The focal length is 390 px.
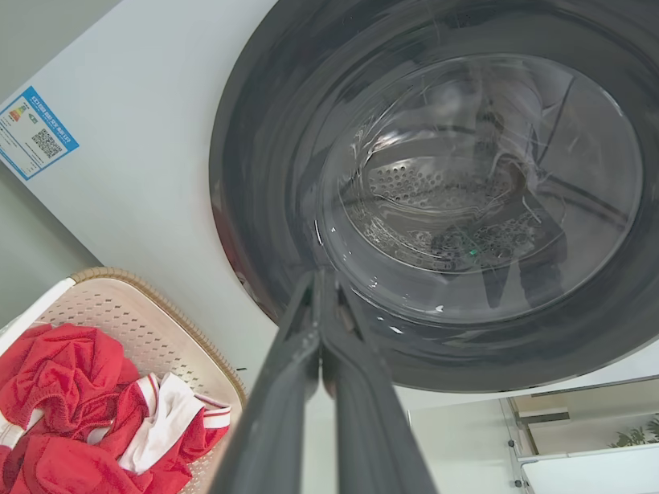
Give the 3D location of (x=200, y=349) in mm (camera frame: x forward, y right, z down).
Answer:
(467, -159, 126)

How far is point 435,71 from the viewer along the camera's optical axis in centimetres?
33.9

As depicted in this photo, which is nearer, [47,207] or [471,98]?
[471,98]

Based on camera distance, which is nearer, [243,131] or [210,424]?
[243,131]

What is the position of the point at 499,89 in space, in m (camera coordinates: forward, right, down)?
(0.348, 0.147, -0.137)

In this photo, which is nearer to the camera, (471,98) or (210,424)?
(471,98)

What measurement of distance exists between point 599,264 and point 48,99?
599mm

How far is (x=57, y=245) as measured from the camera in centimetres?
51.6

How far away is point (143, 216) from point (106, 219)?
0.06 metres

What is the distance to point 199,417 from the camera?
0.47 metres

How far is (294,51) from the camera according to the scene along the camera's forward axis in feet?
1.04

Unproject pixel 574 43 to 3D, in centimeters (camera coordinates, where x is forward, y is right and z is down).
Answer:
(29.1, 17.9, -14.9)

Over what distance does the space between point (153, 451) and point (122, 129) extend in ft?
1.22

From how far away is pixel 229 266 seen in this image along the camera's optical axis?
1.561 ft

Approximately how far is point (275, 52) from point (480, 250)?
1.011ft

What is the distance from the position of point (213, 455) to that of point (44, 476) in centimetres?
19.0

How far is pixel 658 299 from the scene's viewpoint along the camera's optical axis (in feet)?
1.26

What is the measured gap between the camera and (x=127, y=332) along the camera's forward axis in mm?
458

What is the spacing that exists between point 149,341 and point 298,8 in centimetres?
39.4

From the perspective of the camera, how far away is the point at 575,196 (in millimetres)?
389

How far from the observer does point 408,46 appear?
318 millimetres
